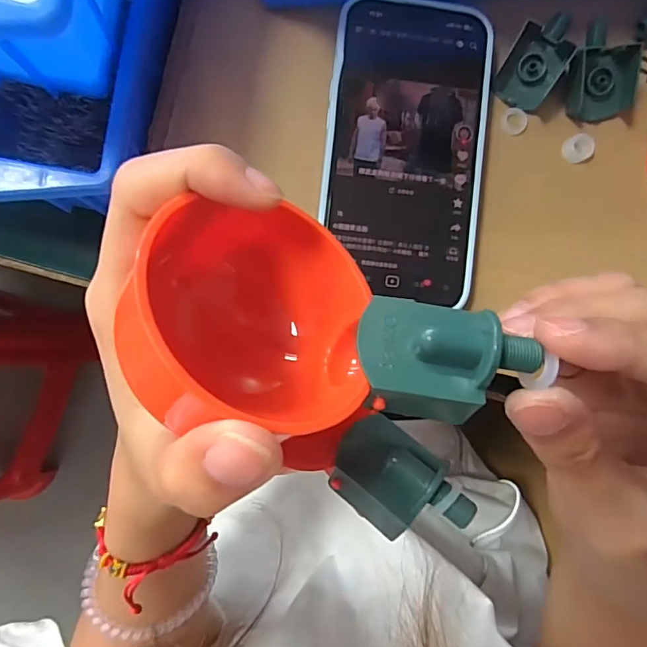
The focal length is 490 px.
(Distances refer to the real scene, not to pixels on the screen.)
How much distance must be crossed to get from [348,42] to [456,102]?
0.06m

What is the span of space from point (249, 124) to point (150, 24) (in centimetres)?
6.0

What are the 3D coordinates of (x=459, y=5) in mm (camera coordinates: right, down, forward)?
(66, -155, 234)

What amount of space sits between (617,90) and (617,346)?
0.614ft

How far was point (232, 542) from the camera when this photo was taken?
36.2cm

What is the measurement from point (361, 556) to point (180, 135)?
27.5cm

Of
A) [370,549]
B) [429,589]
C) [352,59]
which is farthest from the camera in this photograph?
[370,549]

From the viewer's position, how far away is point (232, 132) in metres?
0.24

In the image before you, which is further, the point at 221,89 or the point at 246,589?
the point at 246,589

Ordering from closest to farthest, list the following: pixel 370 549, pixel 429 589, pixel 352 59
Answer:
pixel 352 59 → pixel 429 589 → pixel 370 549

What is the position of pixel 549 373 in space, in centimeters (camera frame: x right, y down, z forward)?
(5.6, 1.2, 12.2)

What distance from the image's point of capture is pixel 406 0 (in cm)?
23.2

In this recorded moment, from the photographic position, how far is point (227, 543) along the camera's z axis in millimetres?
362

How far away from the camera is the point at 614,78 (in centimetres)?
23.6

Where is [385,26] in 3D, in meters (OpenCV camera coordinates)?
(0.030, -0.142, 0.231)

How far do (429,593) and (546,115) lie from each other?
250mm

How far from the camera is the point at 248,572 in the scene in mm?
347

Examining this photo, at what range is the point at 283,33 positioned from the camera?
23.9 centimetres

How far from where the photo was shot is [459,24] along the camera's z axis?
0.765ft

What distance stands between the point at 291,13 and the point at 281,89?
0.04m

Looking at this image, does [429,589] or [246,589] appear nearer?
[429,589]

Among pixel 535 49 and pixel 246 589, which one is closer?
pixel 535 49

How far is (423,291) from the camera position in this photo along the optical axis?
231mm
